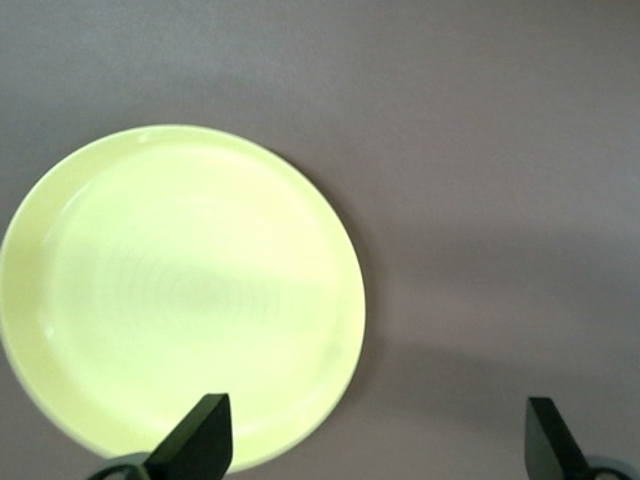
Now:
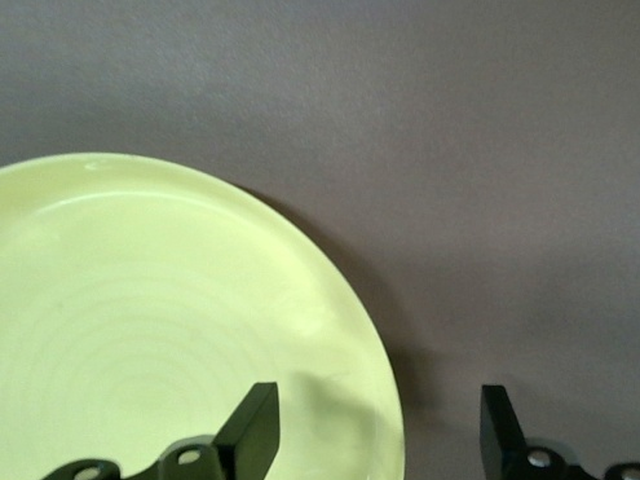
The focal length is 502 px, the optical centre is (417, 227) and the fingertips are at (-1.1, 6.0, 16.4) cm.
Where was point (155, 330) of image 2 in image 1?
[203, 241]
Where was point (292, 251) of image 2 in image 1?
[304, 199]
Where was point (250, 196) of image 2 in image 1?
[273, 156]
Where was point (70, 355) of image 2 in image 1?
[144, 260]
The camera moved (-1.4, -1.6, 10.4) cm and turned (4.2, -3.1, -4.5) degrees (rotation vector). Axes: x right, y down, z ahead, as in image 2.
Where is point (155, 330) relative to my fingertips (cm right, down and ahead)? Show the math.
In image 1: (203, 241)
Lens distortion: small
Without the rotation = (203, 241) rotated by (-4.2, 3.1, 4.5) degrees = (232, 262)
Shift in x = 232 − 155 = 77 px
Pixels from centre = 232 − 417 = -185 px
Depth = (focal length × move right − pixels from centre × move ahead) / shift = (502 × (-1.4) − (-185) × 10.4) / 77 = (-702.8 − (-1924)) / 77 = 1221.2 / 77 = 15.9 cm
Right of the camera = (x − centre x) × depth / focal length = (155 − 417) × 15.9 / 502 = -8.3 cm
Down from the camera = (y − centre y) × depth / focal length = (330 − 227) × 15.9 / 502 = 3.3 cm
Offset = (right, down, depth) − fingertips = (-8.3, 3.3, 15.9) − (-1.1, 6.0, 16.4) = (-7.2, -2.7, -0.5) cm
Would the fingertips close on that exact spot? no
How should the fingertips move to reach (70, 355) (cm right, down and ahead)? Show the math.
In image 1: (144, 260)
Lens distortion: small
Without the rotation = (144, 260) rotated by (-4.2, 3.1, 4.5) degrees = (174, 276)
Shift in x = 174 − 70 = 104 px
Pixels from centre = 174 − 417 = -243 px
Depth = (focal length × move right − pixels from centre × move ahead) / shift = (502 × (-1.4) − (-243) × 10.4) / 104 = (-702.8 − (-2527.2)) / 104 = 1824.4 / 104 = 17.5 cm
Right of the camera = (x − centre x) × depth / focal length = (70 − 417) × 17.5 / 502 = -12.1 cm
Down from the camera = (y − centre y) × depth / focal length = (355 − 227) × 17.5 / 502 = 4.5 cm
Offset = (right, down, depth) − fingertips = (-12.1, 4.5, 17.5) − (-1.1, 6.0, 16.4) = (-11.0, -1.5, 1.1) cm
Would the fingertips close on that exact spot? no
